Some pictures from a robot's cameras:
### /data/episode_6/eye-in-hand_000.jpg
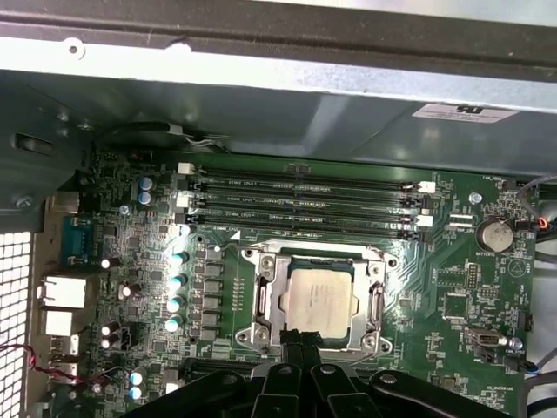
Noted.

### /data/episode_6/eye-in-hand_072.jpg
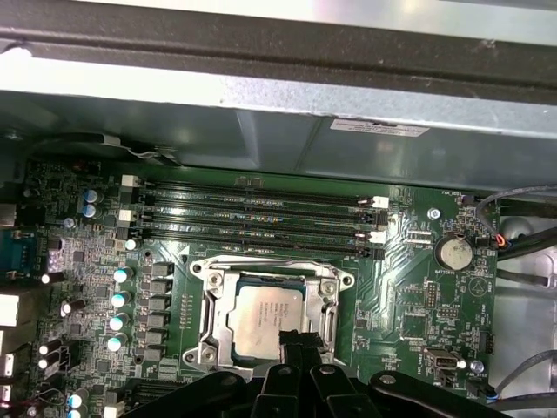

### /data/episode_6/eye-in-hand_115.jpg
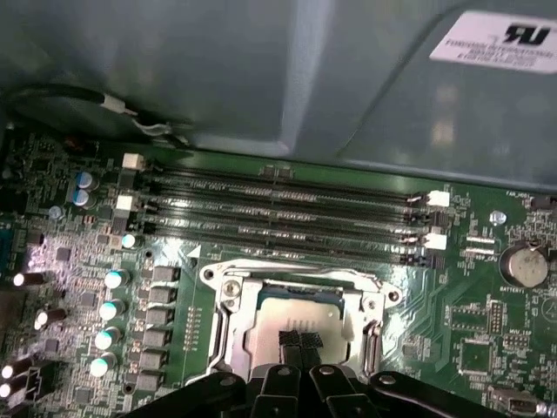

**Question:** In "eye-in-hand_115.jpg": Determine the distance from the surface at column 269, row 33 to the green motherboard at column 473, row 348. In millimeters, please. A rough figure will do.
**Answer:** 177 mm.

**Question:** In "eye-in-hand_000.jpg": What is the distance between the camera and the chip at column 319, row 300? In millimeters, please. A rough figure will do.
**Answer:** 217 mm.

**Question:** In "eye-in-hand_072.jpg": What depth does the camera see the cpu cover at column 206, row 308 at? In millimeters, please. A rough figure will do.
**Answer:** 209 mm.

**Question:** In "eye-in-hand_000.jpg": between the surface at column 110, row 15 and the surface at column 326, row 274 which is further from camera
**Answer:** The surface at column 326, row 274.

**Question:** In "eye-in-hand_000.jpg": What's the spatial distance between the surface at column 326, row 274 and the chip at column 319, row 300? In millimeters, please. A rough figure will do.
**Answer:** 17 mm.

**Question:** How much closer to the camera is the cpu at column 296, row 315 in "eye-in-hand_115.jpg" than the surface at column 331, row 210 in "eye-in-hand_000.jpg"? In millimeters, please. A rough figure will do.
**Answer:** 58 mm.

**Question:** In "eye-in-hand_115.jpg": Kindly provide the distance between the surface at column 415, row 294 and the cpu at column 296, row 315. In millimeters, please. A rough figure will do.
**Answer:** 63 mm.

